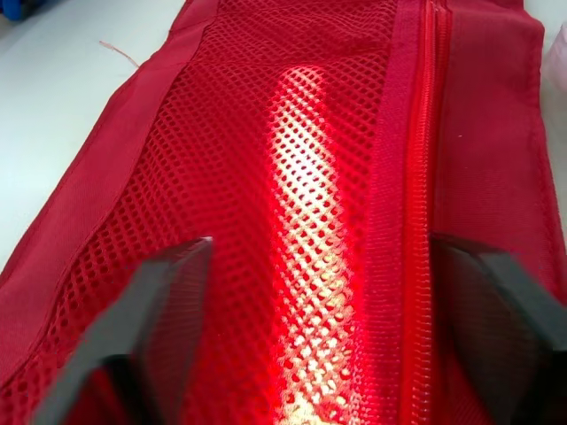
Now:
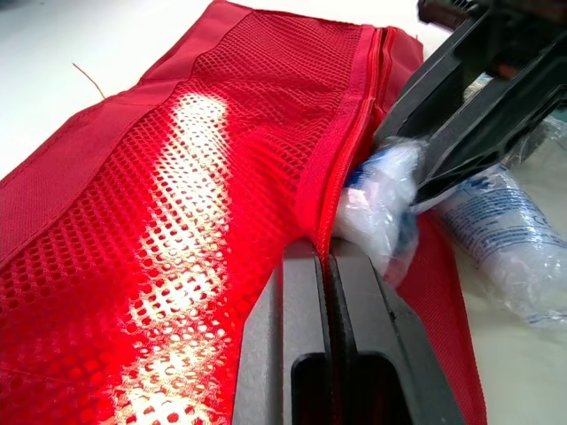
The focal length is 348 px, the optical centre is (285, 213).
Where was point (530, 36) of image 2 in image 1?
out of view
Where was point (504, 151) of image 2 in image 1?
out of view
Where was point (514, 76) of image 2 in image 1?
out of view
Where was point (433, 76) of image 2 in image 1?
out of view
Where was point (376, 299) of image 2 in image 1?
on the gripper
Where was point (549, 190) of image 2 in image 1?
out of view
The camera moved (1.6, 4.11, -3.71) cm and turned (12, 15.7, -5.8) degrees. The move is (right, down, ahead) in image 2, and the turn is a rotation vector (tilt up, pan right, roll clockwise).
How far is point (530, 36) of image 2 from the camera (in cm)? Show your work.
Same point in image 1: out of view, so can't triangulate
Estimated depth: about 11.3 cm
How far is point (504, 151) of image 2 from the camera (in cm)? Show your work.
Same point in image 1: out of view, so can't triangulate
Estimated depth: about 10.8 cm
